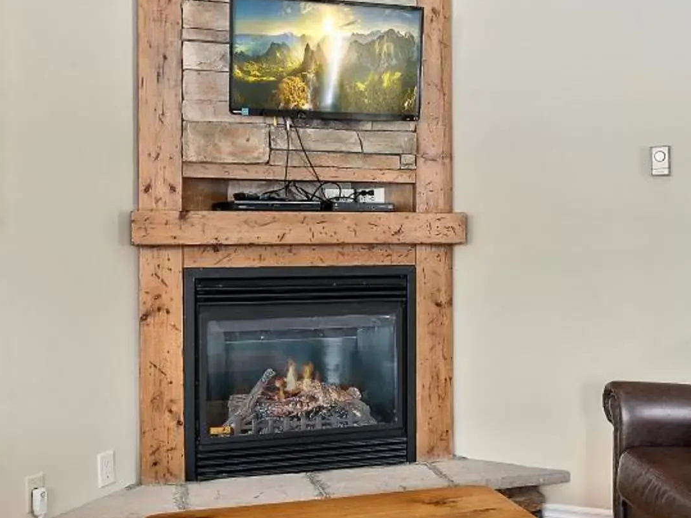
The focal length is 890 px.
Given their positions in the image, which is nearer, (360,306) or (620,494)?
(620,494)

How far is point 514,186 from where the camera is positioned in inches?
140

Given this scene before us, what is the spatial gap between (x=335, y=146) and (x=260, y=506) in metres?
1.66

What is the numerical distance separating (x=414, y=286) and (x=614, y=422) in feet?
3.44

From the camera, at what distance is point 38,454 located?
3.04m

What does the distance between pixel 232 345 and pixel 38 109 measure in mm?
1109

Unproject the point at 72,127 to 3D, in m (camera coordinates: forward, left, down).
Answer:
(3.14, 0.91, -0.45)

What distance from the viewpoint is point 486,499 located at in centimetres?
227

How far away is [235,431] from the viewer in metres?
3.49

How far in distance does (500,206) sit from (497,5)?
0.81 metres

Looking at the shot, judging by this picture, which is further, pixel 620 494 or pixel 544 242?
pixel 544 242

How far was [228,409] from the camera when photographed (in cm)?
351

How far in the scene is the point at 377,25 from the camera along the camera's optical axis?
349 cm

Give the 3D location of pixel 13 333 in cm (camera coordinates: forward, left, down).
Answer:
(296, 103, 24)

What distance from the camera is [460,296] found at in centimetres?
366

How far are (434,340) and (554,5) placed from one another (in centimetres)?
142

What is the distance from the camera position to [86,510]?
3145 mm

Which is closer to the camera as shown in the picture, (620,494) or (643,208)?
(620,494)

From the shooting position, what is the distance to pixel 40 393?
3.05 meters

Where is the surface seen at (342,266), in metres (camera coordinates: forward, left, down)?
(3.54, -0.01, 0.03)

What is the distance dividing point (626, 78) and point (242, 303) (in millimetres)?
1711
